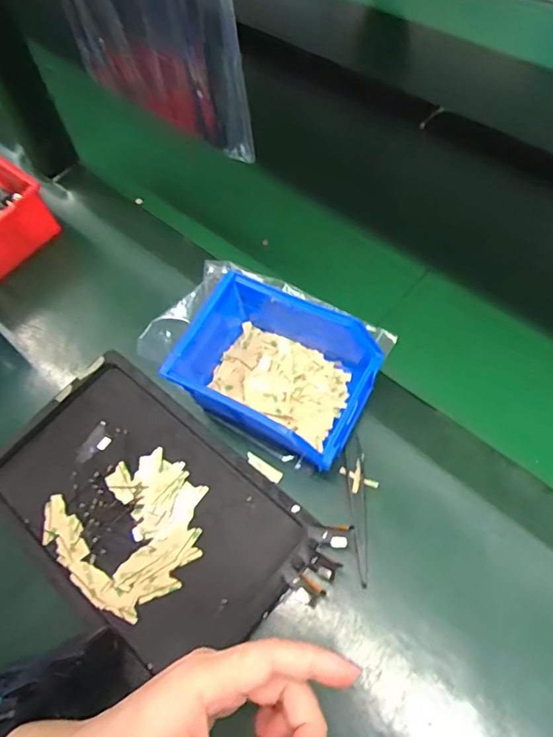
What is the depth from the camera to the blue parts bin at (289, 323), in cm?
40.8
